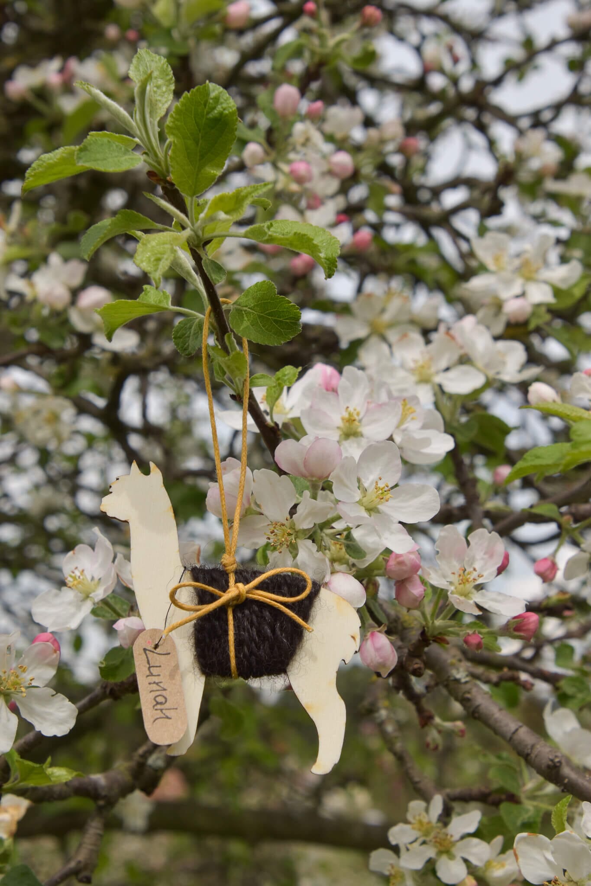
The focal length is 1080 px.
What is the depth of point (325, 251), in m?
0.380
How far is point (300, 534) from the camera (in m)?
0.405
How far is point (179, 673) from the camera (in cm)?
38.5
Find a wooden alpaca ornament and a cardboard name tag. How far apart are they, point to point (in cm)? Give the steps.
Wooden alpaca ornament: at (170, 570), depth ≈ 39.8 cm
Cardboard name tag: at (159, 687), depth ≈ 38.0 cm
Gap in the image plane ≈ 3.9 cm
Depth gap = 39.8 - 38.0 = 1.8 cm
Total distance = sqrt(gap in the image plane^2 + depth gap^2) = sqrt(3.9^2 + 1.8^2) = 4.3 cm
